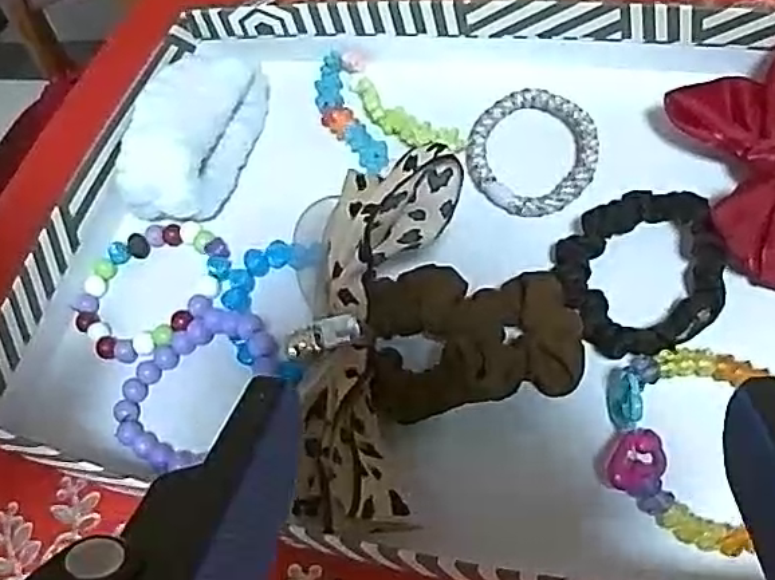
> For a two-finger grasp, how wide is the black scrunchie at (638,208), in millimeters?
58mm
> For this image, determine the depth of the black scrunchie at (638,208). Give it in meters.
0.296m
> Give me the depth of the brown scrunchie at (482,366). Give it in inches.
10.2in
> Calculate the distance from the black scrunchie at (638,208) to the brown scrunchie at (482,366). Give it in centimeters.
8.3cm
